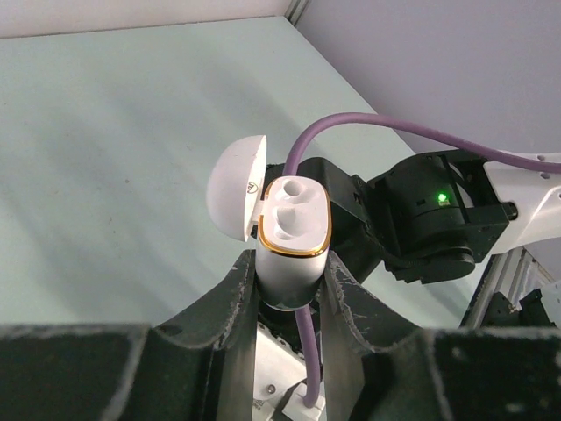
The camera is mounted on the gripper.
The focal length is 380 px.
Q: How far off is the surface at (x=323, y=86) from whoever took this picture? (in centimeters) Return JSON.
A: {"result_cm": 79.8}
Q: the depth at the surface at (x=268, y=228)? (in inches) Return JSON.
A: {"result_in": 4.5}
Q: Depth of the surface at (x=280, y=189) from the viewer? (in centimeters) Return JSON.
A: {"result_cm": 12.4}
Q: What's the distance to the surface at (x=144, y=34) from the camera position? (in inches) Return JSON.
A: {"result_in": 24.5}
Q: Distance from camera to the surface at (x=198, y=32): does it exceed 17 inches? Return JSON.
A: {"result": true}
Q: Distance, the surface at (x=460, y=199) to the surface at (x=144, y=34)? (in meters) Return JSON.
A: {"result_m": 0.577}
